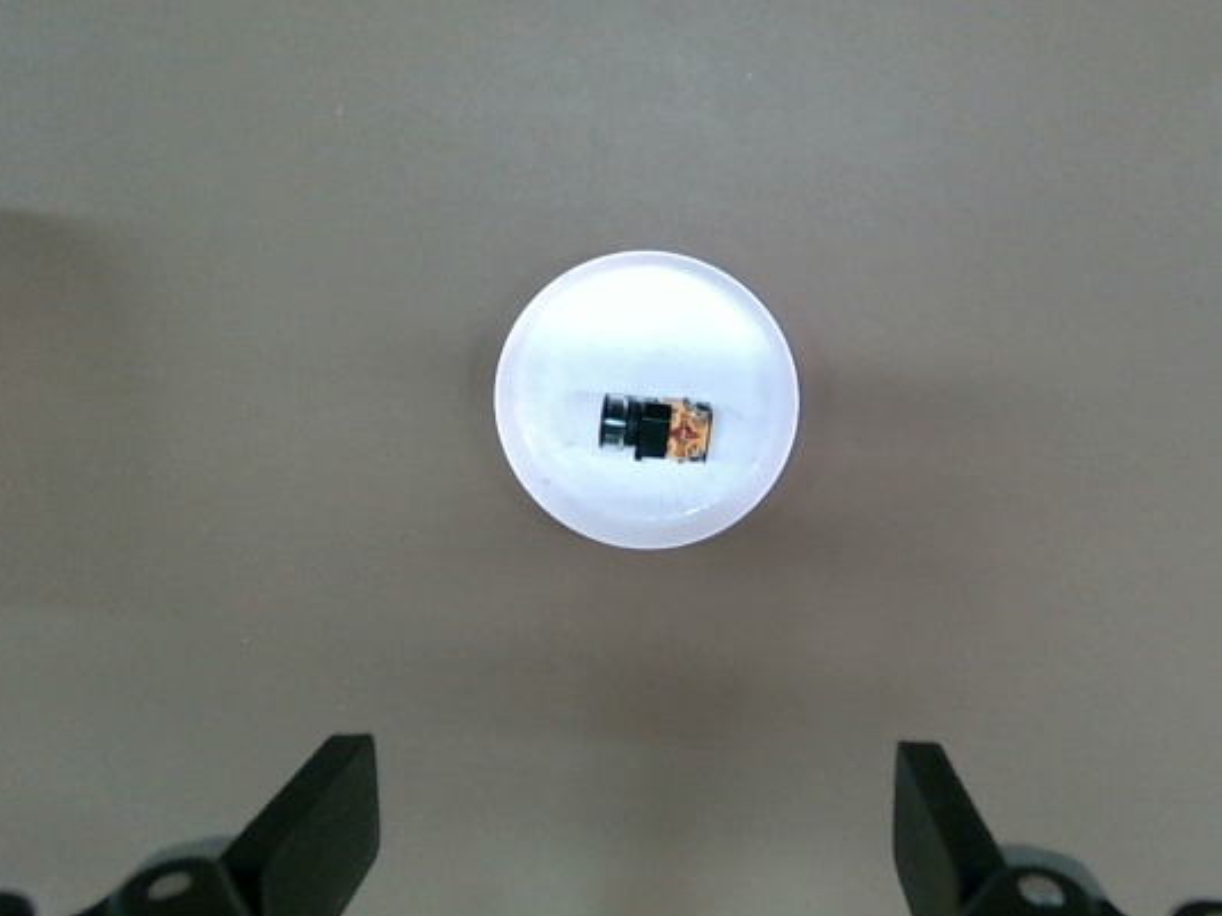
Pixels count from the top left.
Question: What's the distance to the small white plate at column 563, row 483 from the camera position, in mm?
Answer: The z-distance from the camera to the small white plate at column 563, row 483 is 563mm.

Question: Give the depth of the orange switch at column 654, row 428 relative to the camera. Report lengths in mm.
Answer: In this image, the depth of the orange switch at column 654, row 428 is roughly 531mm.

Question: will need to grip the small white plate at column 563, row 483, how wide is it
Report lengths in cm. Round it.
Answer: In reality, the small white plate at column 563, row 483 is 19cm wide.

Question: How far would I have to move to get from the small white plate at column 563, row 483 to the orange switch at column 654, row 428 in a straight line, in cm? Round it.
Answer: The straight-line distance between the small white plate at column 563, row 483 and the orange switch at column 654, row 428 is 8cm.

